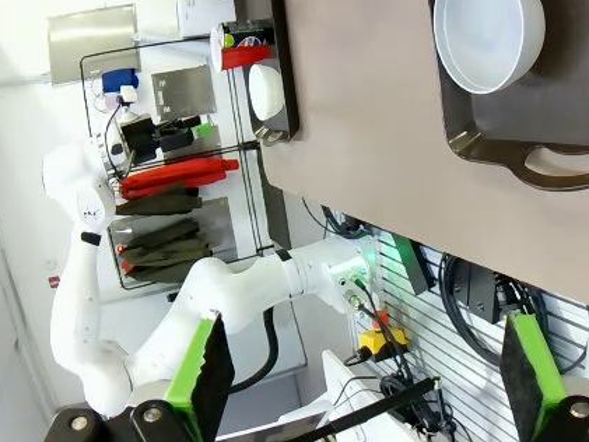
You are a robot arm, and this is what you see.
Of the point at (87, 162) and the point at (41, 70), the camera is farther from the point at (41, 70).
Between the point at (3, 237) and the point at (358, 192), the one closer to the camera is the point at (358, 192).
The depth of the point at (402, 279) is one hundred two centimetres.
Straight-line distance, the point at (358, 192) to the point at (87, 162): fifty centimetres.
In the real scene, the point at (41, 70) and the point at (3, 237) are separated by one hundred forty-seven centimetres, point to point.
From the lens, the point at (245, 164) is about four hundred seventy-eight centimetres away.
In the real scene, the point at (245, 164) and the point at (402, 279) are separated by three hundred eighty-eight centimetres, point to point.
